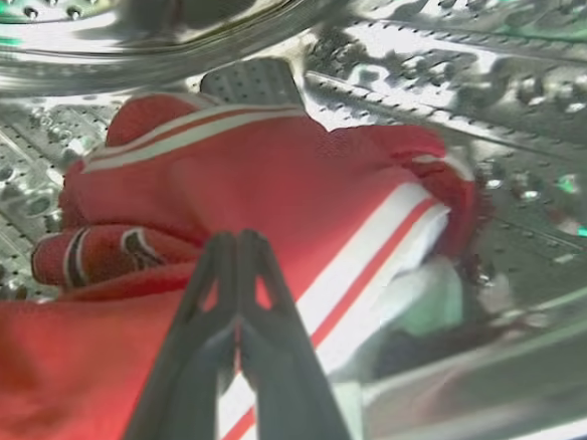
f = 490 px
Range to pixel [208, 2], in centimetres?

33.5 centimetres.

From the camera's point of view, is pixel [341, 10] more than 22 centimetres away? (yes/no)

Yes.

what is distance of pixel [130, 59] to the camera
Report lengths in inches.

13.2 inches.

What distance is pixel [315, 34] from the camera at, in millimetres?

341 millimetres.

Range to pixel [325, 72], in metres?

0.324 metres.

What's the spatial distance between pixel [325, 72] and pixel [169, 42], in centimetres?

11.4 centimetres.

